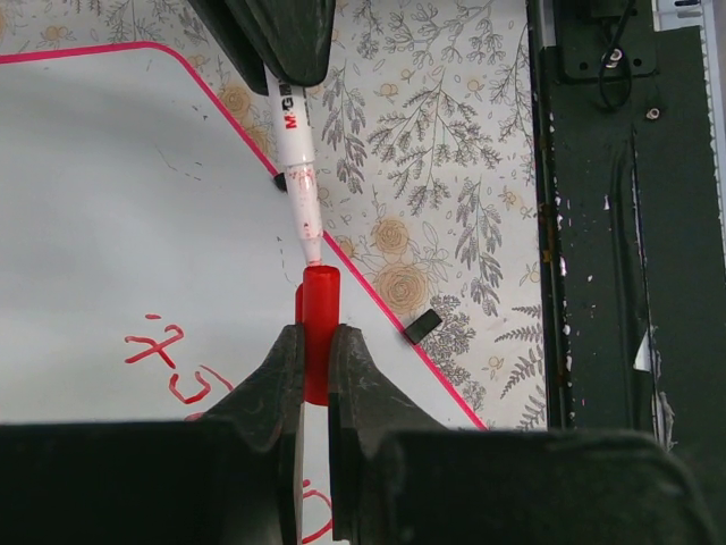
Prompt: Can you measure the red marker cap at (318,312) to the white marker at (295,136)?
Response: around 4.9 centimetres

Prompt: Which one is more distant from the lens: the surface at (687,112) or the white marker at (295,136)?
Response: the surface at (687,112)

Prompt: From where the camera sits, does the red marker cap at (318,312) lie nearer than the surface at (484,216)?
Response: yes

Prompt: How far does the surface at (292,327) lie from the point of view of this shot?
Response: around 13.5 centimetres

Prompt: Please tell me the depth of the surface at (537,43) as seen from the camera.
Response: around 40.2 centimetres

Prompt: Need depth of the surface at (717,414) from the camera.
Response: around 37.1 centimetres

